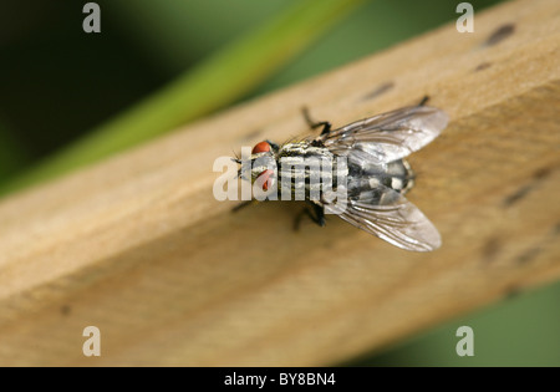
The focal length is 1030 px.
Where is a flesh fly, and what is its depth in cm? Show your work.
Position in the image: (361, 172)
Edges: (234, 159), (413, 179)
Span in the image = sqrt((413 - 234)**2 + (179 - 159)**2) = 180 px
Actual span ~ 1.2 cm
Depth = focal length * actual span / span in the image = 1030 * 1.2 / 180 = 6.9 cm
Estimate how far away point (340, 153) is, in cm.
7.2
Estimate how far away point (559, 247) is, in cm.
5.9
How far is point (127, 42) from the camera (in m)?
0.088
